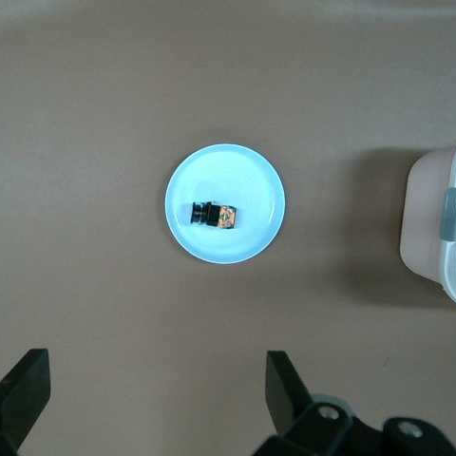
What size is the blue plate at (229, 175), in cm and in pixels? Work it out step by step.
Physical size ~ 18.4 cm
Edge pixels: (225, 144), (225, 263)
Size in pixels = 263 - 144 = 119 px
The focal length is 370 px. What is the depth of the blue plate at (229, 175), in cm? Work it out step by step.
Depth = focal length * physical size / size in pixels = 370 * 18.4 / 119 = 57.2 cm
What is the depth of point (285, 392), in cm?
12.1
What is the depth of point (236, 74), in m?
0.568
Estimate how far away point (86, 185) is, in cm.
58.4
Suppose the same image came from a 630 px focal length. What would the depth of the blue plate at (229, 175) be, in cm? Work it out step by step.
Depth = focal length * physical size / size in pixels = 630 * 18.4 / 119 = 97.4 cm
